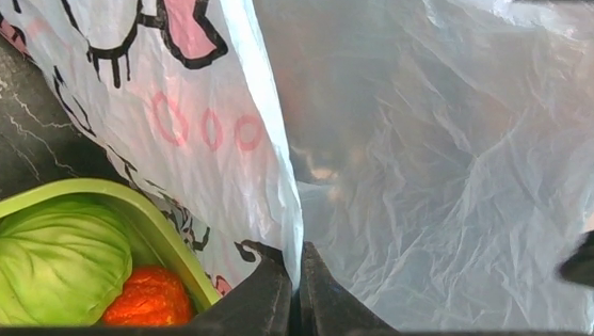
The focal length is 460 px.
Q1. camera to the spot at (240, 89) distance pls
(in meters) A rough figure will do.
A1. It's roughly 0.12 m from the lens.

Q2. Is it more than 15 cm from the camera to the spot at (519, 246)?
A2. yes

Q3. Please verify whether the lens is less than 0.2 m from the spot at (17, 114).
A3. no

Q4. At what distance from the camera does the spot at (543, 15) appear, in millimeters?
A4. Somewhere near 234 mm.

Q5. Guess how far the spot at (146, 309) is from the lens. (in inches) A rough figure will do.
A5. Approximately 13 in.

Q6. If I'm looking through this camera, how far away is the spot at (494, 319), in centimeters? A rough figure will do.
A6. It's about 24 cm away.

